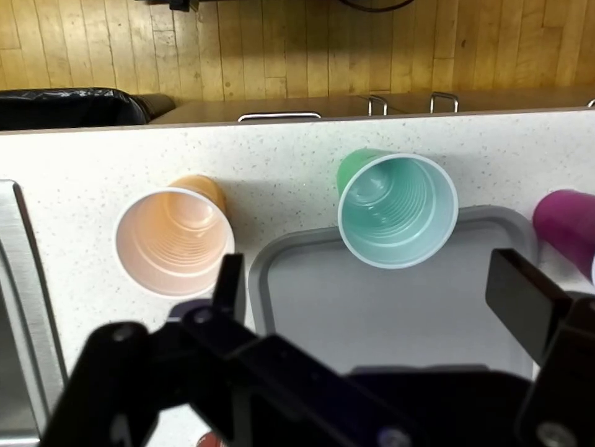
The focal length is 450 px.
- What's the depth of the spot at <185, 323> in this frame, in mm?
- 113 millimetres
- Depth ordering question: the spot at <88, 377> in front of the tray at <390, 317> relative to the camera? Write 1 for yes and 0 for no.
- 1
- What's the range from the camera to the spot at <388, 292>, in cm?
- 49.9 centimetres
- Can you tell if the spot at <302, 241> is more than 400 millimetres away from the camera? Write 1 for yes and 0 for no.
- 1
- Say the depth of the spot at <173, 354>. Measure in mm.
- 112 millimetres
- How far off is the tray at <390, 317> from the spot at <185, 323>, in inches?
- 16.7 inches
